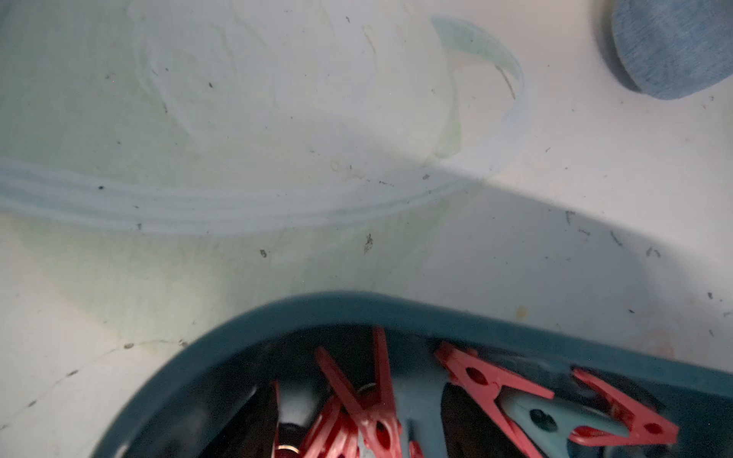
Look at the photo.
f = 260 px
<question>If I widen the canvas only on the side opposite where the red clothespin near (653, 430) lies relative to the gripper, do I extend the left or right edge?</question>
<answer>left</answer>
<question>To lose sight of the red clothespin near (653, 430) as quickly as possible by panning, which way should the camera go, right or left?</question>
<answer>left</answer>
